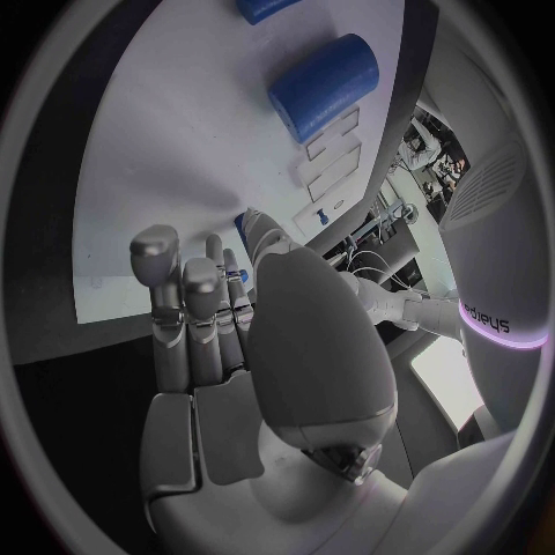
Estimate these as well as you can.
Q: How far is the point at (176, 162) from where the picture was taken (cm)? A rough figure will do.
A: 7 cm
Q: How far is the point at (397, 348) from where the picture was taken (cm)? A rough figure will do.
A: 209 cm
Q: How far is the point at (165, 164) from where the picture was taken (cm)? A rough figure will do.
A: 7 cm
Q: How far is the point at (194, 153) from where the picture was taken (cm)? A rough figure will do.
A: 7 cm
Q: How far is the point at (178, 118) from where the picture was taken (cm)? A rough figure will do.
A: 5 cm
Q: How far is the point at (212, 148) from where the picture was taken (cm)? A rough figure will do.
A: 8 cm
